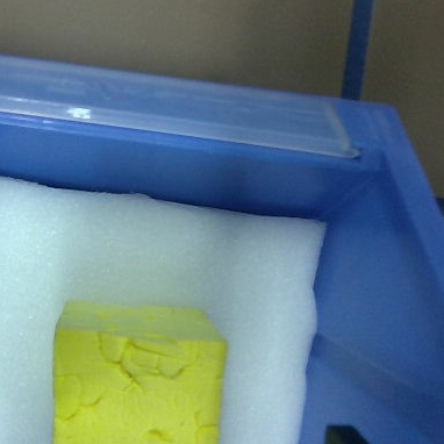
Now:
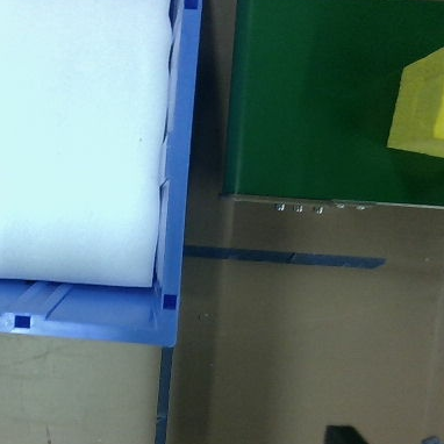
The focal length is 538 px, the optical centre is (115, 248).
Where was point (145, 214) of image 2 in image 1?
out of view
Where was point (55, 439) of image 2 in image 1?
out of view
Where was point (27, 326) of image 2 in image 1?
out of view
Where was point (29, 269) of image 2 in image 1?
out of view
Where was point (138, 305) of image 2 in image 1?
out of view
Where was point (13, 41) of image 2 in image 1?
[30, 315]
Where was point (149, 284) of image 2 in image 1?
out of view
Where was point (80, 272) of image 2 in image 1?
out of view
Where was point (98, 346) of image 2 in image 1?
out of view
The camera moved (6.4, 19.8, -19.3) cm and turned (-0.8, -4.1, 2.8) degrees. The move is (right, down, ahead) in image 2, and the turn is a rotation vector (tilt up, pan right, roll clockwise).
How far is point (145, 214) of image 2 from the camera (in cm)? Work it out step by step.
In image 1: out of view, so can't triangulate
Depth ≈ 44.7 cm
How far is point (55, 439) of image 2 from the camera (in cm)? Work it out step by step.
In image 1: out of view, so can't triangulate
Depth ≈ 50.9 cm
